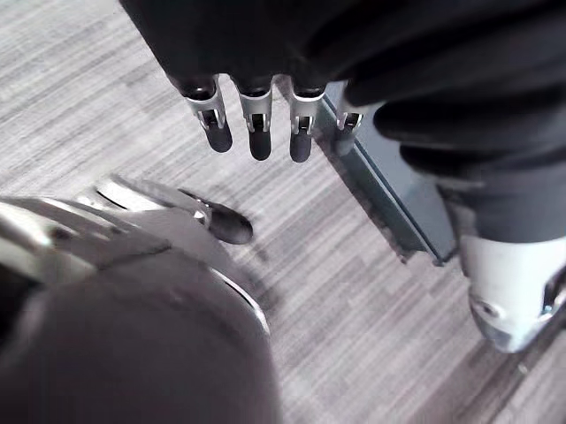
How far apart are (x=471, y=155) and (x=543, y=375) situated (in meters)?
1.062

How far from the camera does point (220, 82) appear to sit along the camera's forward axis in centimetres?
57.4

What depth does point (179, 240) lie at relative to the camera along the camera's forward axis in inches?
8.36

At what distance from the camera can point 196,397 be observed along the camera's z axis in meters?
0.109

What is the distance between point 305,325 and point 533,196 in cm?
58.8

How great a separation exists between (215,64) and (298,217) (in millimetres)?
526

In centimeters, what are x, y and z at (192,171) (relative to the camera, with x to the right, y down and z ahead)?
(-20.4, -10.0, 55.7)

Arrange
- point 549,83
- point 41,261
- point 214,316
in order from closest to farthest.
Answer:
point 549,83, point 41,261, point 214,316

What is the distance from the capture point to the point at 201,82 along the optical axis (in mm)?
100

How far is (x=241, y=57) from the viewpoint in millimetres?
78

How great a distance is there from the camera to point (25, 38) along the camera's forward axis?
49.1 centimetres

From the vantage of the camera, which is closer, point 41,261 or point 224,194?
point 41,261

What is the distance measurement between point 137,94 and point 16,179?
26.7cm

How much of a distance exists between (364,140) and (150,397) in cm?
48.0

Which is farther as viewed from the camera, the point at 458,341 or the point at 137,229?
the point at 458,341

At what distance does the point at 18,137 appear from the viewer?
488 mm

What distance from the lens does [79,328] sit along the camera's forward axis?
3.64 inches

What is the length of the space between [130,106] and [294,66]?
58.1 centimetres

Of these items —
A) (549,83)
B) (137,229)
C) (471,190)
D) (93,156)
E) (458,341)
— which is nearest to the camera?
(549,83)

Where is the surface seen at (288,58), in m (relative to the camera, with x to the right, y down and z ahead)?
(-0.001, -0.045, 0.076)

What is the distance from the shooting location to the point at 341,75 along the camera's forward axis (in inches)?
2.83

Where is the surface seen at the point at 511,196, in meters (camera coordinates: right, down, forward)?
(0.054, -0.006, 0.066)

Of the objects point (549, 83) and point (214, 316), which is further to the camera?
point (214, 316)
